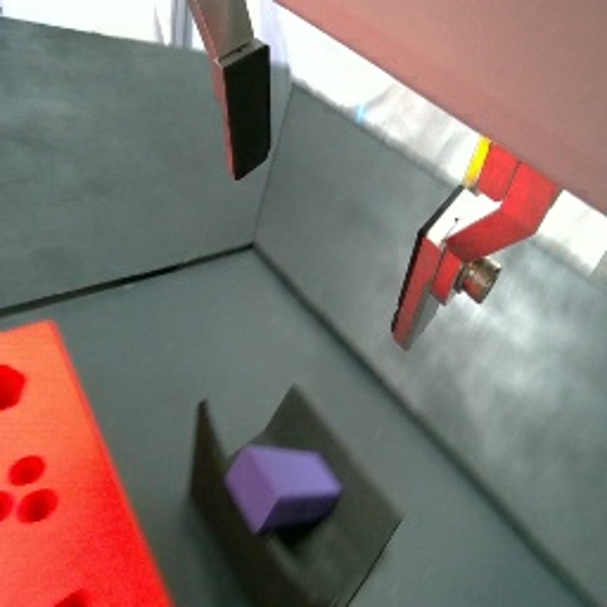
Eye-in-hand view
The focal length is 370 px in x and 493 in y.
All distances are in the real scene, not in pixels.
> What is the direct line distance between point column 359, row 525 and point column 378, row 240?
About 268 mm, straight-line.
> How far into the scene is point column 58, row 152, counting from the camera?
The camera is 371 mm from point column 58, row 152.
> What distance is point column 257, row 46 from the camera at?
It's 124 mm away.
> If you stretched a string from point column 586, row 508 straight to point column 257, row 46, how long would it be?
It's about 391 mm.
